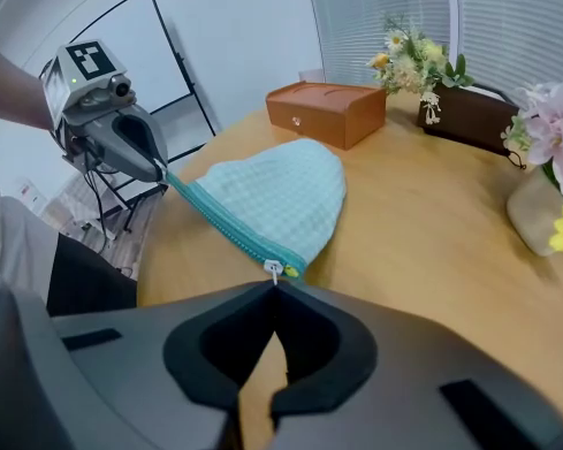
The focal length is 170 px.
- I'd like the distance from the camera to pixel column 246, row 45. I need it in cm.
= 97.9
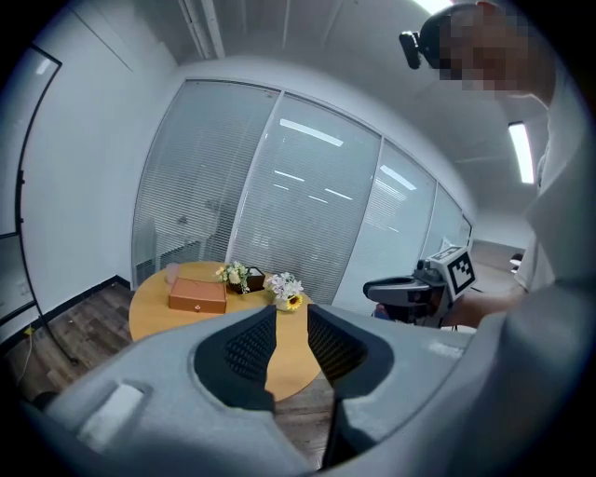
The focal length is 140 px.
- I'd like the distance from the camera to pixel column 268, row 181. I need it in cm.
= 112.9
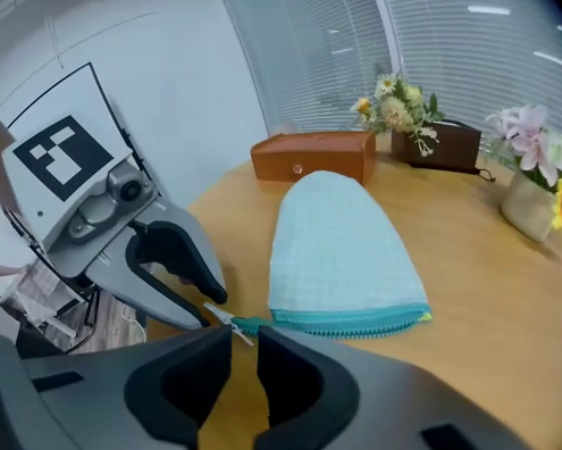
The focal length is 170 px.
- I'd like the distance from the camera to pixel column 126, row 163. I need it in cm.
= 9.3
